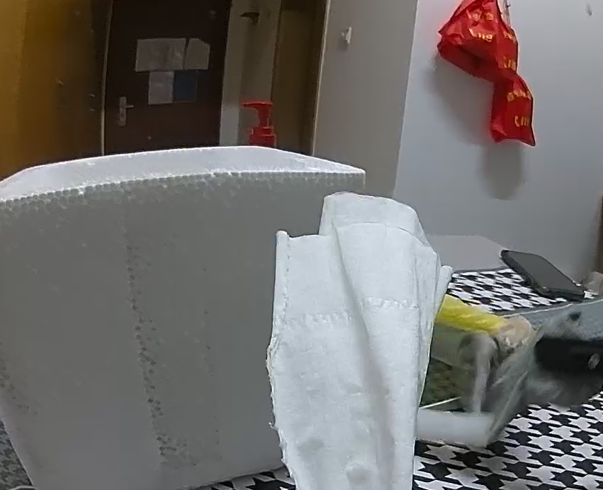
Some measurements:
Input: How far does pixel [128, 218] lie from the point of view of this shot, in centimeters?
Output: 15 centimeters
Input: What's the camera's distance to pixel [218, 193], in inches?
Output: 6 inches
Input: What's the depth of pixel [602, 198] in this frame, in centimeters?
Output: 195 centimeters
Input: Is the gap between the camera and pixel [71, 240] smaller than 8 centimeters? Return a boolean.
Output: false
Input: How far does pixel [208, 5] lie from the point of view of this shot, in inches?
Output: 135 inches
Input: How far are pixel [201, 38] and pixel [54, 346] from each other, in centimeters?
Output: 394 centimeters
